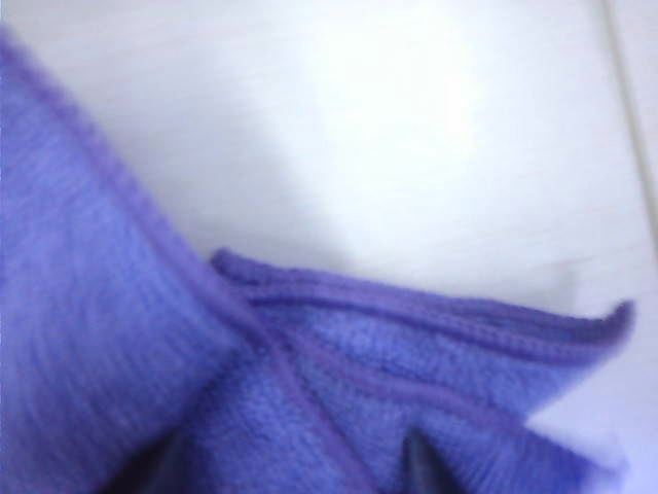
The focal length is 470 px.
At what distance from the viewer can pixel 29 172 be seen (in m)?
0.103

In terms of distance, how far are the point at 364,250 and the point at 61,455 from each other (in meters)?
0.078

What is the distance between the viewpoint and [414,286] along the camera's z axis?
0.384 feet

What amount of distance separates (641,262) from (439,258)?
54mm

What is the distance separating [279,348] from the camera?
10.3 cm

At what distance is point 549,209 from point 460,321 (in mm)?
41

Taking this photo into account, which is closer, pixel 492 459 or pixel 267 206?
pixel 492 459

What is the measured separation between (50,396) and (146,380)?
0.020 m

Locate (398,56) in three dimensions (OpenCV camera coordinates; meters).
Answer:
(0.015, -0.048, 0.117)

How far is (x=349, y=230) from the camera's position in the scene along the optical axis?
0.116 m

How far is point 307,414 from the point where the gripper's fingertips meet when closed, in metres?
0.005

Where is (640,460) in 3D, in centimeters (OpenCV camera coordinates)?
(8.0, 5.6, 12.3)

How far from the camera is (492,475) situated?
0.091 metres

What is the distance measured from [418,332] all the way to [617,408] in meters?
0.063

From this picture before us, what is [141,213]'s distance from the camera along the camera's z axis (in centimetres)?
10.5

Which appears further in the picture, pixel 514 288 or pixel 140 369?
pixel 514 288

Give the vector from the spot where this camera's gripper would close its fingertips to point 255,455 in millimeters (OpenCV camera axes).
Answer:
(-8, 5, 2)

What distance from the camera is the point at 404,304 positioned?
10.7 cm

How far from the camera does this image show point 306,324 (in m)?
0.106

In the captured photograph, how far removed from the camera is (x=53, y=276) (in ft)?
0.337

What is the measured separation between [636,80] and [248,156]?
0.333 ft

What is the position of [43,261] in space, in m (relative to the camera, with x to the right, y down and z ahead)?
(-0.064, 0.003, 0.103)

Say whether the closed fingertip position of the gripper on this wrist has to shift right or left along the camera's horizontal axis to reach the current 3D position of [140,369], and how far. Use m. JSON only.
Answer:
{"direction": "left", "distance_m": 0.033}

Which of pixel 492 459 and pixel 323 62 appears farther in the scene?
pixel 323 62
